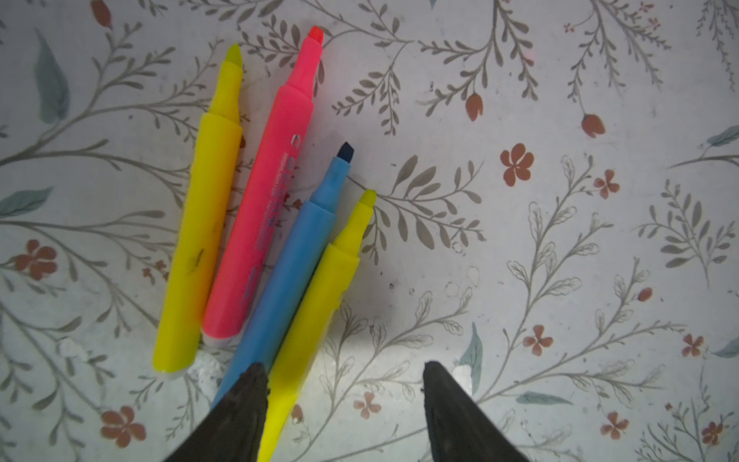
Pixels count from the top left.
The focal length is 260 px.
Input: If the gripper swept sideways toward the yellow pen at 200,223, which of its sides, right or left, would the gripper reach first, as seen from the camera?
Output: right
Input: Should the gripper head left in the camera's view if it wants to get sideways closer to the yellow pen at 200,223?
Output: yes
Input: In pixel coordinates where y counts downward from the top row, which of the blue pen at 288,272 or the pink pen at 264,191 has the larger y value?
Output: the blue pen
